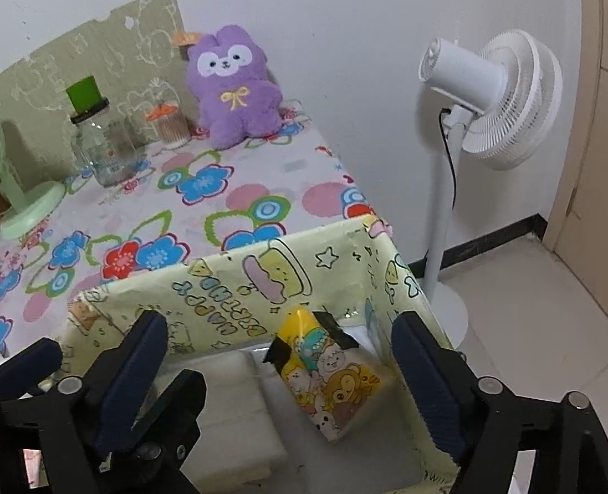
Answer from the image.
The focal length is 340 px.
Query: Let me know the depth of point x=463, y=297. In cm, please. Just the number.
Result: 107.5
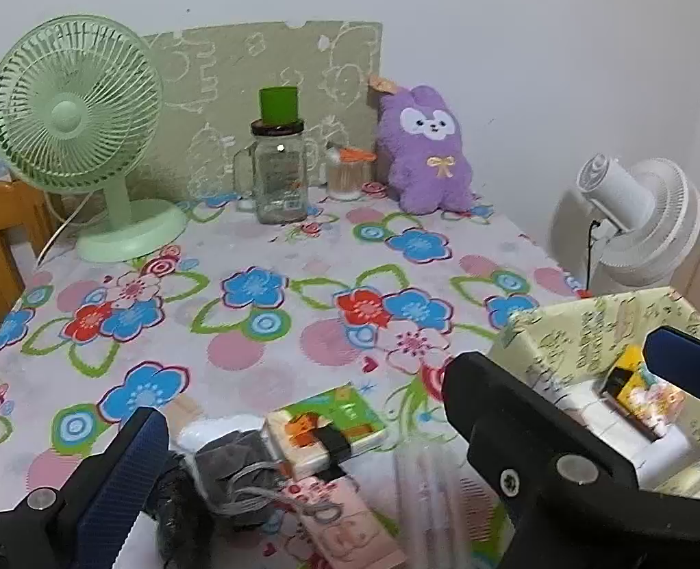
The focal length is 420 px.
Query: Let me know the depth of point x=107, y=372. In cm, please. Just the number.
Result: 33.8
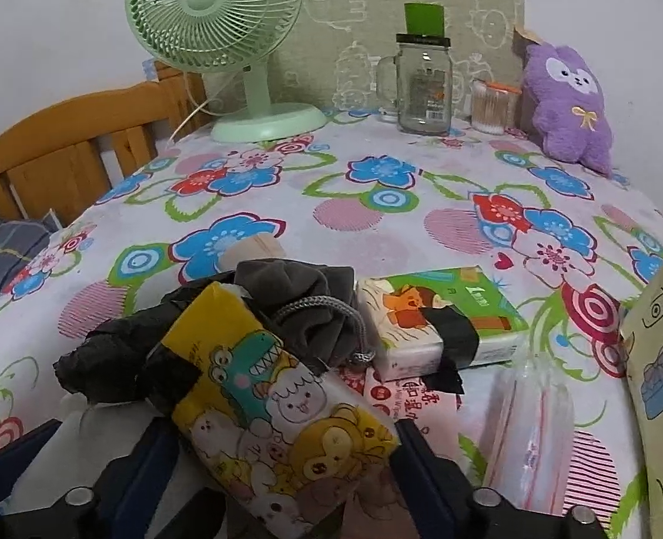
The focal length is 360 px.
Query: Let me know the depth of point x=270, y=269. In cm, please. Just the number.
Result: 12.4
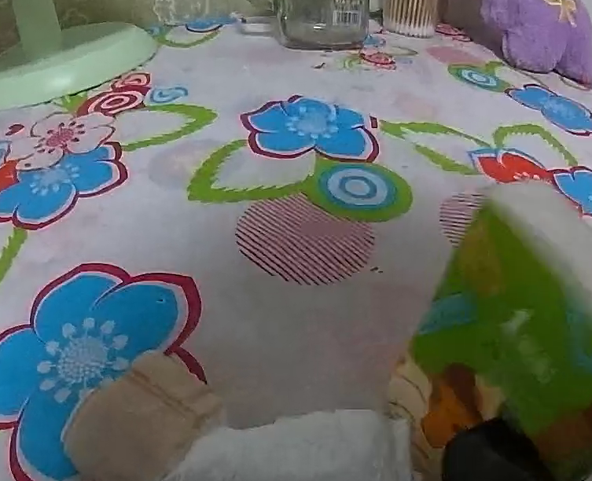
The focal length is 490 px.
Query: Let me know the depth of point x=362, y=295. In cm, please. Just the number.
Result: 16.7
